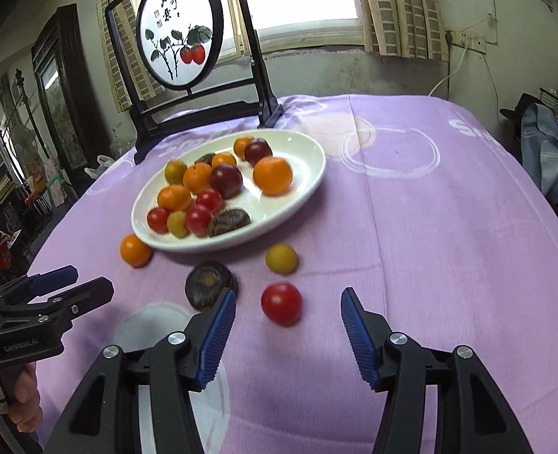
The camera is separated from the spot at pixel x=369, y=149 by thirty centimetres.
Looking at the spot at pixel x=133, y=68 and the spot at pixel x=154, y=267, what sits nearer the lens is the spot at pixel x=154, y=267.
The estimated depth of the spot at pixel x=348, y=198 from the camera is twenty-five centimetres.
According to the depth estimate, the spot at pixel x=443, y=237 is eighteen centimetres from the camera.
